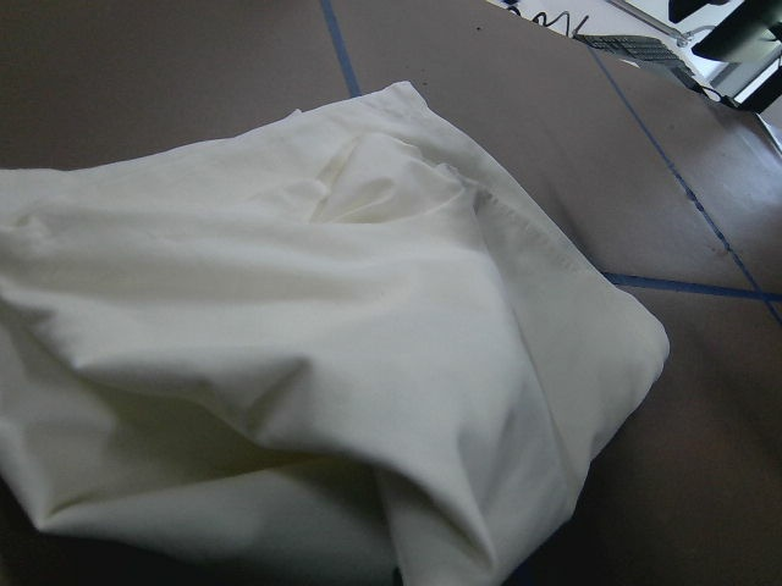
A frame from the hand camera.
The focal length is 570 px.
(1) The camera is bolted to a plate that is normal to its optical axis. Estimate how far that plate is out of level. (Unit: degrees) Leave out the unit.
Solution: 47
